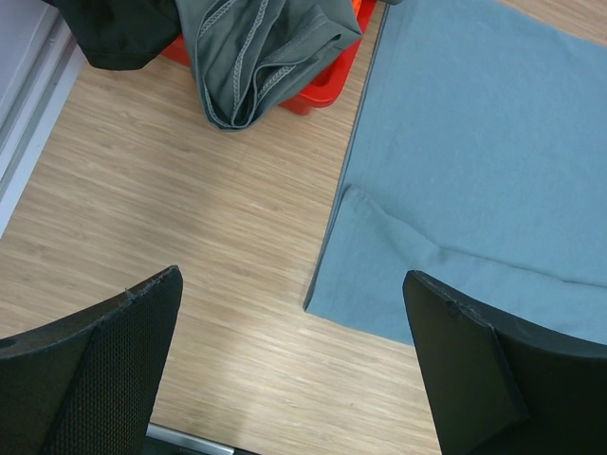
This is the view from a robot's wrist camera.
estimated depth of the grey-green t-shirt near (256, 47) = 26.5 centimetres.
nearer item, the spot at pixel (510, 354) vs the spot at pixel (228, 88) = The spot at pixel (510, 354).
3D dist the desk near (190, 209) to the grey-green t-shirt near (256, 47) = 15.8 centimetres.
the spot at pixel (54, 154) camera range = 33.6 centimetres.
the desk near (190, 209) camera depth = 35.1 centimetres.
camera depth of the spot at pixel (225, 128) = 28.5 centimetres.
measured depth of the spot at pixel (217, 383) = 34.2 centimetres.
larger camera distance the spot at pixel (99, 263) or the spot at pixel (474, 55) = The spot at pixel (474, 55).
